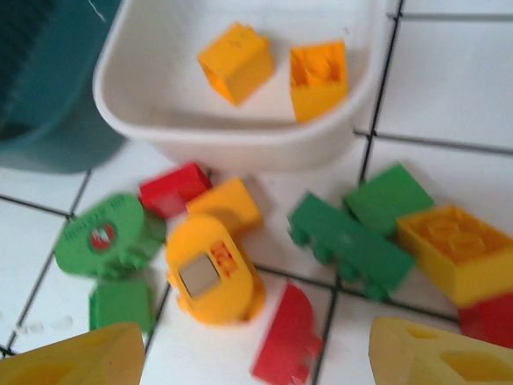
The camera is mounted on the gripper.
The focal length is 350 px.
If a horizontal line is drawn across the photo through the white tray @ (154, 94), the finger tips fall below it.
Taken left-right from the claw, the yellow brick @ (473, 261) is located 9 centimeters right.
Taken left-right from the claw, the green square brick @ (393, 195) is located 8 centimeters right.
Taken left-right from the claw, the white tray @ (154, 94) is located 7 centimeters left.
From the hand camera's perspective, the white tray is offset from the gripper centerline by 4 centimeters up.
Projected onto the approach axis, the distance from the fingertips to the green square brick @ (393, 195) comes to 10 centimeters.
